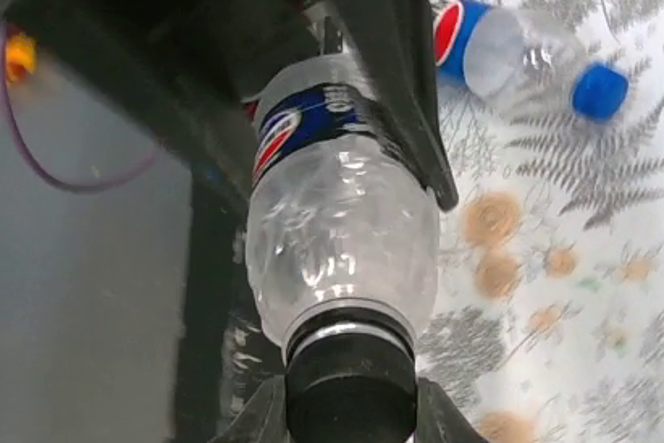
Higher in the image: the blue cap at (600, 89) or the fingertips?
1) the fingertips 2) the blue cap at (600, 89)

2)

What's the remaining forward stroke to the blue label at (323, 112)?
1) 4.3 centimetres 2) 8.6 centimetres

2)

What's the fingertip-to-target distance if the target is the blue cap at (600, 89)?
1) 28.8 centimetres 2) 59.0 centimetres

1)

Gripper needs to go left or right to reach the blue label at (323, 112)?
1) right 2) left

2)

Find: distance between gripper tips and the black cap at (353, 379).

1.8 centimetres

